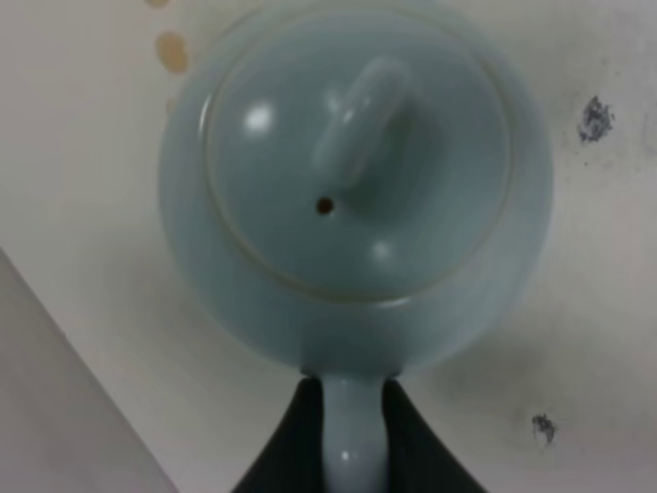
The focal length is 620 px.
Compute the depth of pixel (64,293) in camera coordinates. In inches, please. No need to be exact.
roughly 12 in
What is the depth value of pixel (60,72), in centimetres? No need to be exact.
roughly 26 cm
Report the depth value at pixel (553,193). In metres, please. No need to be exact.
roughly 0.19 m
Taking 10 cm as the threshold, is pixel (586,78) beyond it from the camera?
yes
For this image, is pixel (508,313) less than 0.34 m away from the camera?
yes
